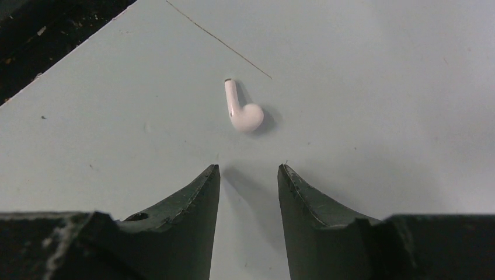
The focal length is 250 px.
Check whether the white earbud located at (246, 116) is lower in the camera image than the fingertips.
No.
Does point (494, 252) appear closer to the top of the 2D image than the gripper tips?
No.
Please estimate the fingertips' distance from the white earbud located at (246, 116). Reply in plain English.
Straight-line range from the fingertips to the white earbud located at (246, 116): 3.2 centimeters.
